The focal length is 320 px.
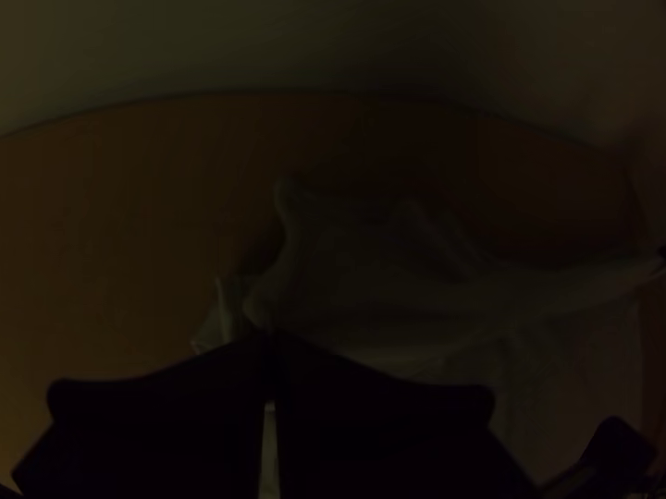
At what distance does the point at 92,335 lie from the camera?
0.562ft

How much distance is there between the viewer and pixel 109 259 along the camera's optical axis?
195 mm

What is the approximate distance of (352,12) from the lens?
0.24 meters

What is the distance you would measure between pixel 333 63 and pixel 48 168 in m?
0.31

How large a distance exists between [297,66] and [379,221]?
0.647ft

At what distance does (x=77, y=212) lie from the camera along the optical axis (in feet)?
0.66

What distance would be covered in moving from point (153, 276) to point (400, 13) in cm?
33.1

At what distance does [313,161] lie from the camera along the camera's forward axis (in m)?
0.27

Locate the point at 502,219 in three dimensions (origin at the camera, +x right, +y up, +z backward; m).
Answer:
(0.179, 0.031, -0.300)

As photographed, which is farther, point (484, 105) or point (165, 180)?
point (484, 105)

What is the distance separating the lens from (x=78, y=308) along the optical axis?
0.573 feet

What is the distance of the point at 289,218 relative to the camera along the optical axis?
21.6cm

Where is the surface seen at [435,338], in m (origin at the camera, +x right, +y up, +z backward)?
(0.064, -0.053, -0.183)

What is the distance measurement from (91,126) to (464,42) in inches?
16.40

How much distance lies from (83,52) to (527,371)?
0.47m

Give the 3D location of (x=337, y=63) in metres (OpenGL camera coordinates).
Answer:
(0.013, 0.197, -0.299)

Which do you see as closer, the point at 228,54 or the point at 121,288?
the point at 121,288

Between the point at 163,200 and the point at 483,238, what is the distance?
28.3 cm

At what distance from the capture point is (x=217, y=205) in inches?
9.11

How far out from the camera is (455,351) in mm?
188
